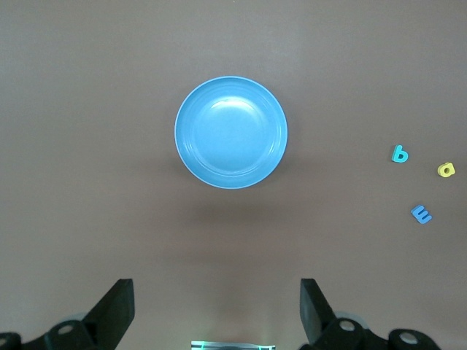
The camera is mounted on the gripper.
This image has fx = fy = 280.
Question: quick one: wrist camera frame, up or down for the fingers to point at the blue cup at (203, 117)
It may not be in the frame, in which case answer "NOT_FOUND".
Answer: NOT_FOUND

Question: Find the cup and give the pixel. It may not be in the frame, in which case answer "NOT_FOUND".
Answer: NOT_FOUND

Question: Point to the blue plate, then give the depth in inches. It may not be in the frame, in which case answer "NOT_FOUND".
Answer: (230, 132), 20.2 inches

